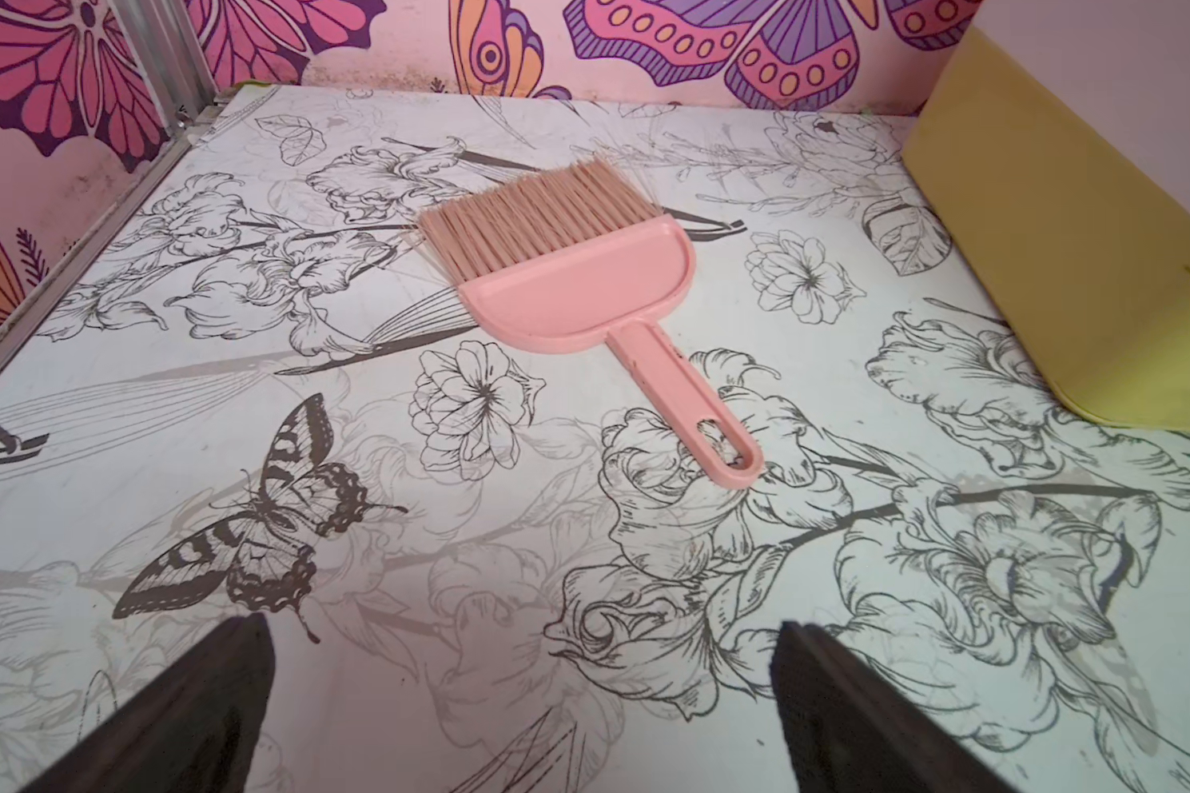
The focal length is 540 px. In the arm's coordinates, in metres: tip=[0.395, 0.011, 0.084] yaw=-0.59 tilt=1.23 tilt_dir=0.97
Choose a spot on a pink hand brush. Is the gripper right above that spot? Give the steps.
Pink hand brush: pixel (568, 263)
Going straight down, the gripper lands at: (522, 740)
Gap right in the image ≈ 0.022 m
Gap up in the image ≈ 0.182 m
Image right, in the arm's axes = (cos(yaw), sin(yaw)) = (cos(-0.59), sin(-0.59)) = (0.831, -0.556)
Image up, in the arm's axes = (-sin(yaw), cos(yaw)) = (0.556, 0.831)
Move = gap right · image right + gap up · image up = 0.022 · (0.831, -0.556) + 0.182 · (0.556, 0.831) = (0.119, 0.139) m
Target = tip + move = (0.395, 0.011) + (0.119, 0.139) = (0.514, 0.150) m
Length of the move = √(0.119² + 0.139²) = 0.183 m
Lined up (within 0.02 m)? 0.183 ≥ 0.02, so no
